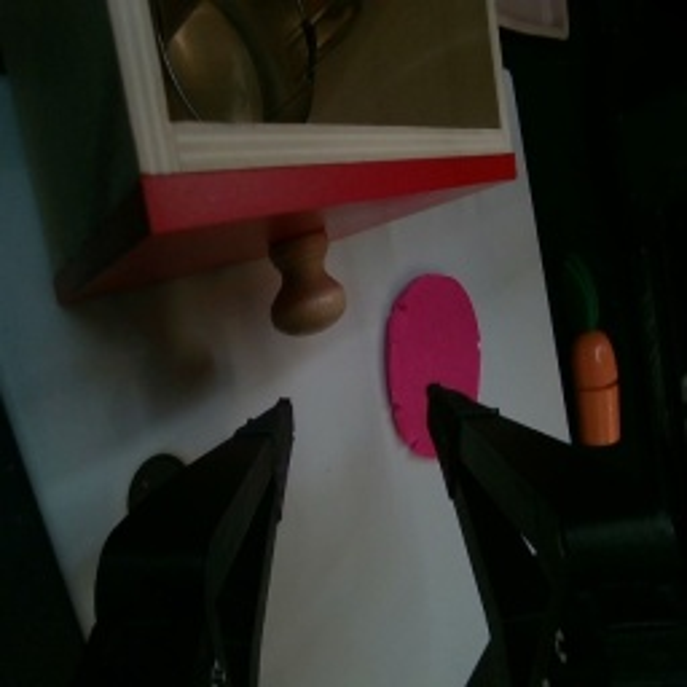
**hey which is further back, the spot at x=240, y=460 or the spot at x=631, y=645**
The spot at x=240, y=460

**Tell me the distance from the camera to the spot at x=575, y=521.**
~7.2 cm

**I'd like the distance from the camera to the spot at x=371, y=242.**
~22.6 cm

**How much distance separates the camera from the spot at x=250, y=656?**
~9.9 cm

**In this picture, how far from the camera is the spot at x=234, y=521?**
~8.6 cm

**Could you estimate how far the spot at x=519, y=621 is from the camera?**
~10.0 cm

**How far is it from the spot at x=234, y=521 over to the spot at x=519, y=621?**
~7.0 cm

